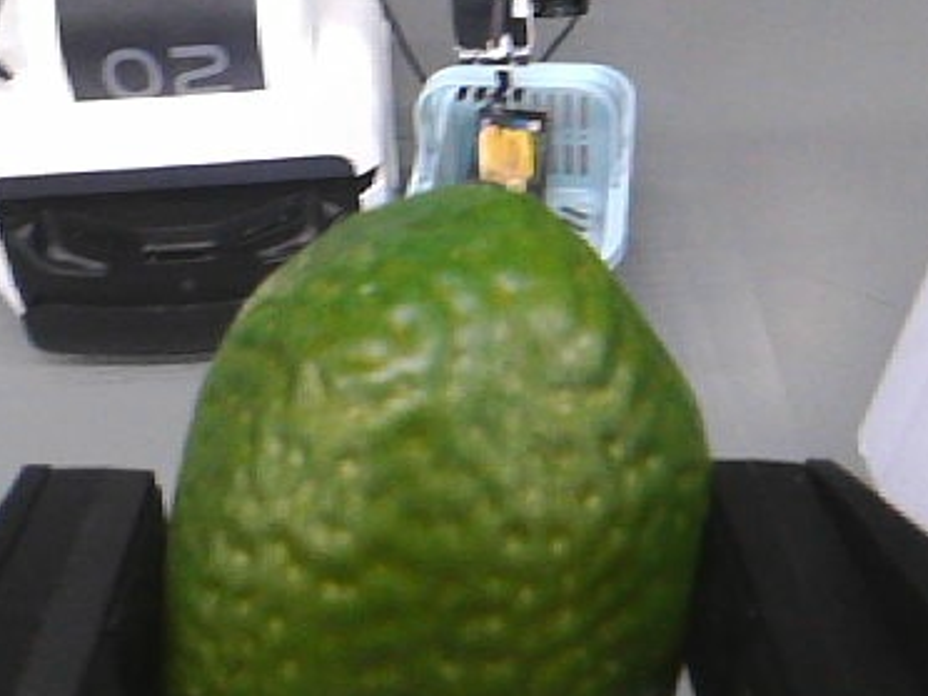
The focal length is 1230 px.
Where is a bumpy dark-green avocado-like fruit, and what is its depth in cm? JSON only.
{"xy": [435, 527], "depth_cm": 9.9}
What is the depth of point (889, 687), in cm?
9.0
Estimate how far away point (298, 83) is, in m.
1.339
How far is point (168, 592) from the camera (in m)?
0.116
